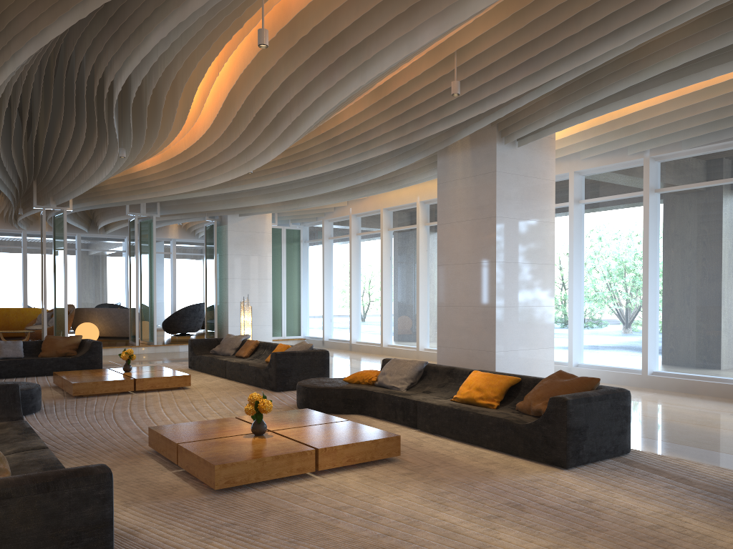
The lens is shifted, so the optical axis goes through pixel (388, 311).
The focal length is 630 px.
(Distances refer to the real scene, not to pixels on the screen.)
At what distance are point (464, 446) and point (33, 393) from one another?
200 inches

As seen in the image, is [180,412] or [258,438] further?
[180,412]

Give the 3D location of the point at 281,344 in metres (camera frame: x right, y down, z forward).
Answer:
(-1.75, 0.55, 10.39)

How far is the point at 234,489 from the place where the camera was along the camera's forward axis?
4522mm

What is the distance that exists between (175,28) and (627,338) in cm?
789

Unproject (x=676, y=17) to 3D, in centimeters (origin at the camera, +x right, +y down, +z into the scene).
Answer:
(224, -229, 495)

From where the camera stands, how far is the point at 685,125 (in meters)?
8.60

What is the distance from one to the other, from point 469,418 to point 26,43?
5.20 meters

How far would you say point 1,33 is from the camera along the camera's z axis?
5.80m

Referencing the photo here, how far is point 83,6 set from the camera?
4799 mm

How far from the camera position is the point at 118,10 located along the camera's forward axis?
5548 millimetres

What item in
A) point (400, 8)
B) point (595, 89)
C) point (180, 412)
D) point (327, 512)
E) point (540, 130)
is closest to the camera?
point (327, 512)

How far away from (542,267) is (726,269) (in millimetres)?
2503

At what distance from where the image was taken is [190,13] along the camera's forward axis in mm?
4736

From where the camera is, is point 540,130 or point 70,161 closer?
point 540,130

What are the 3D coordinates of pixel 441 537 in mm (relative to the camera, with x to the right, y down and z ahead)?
(301, 1290, 3617)

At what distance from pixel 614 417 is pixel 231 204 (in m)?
11.7

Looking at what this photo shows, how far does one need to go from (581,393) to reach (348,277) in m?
12.0

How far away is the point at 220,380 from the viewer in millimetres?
10431

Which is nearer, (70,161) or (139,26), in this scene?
(139,26)

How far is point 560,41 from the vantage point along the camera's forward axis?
19.2ft

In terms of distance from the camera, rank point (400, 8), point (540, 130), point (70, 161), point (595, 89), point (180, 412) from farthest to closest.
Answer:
point (70, 161), point (540, 130), point (180, 412), point (595, 89), point (400, 8)

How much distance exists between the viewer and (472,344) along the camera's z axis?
9189mm
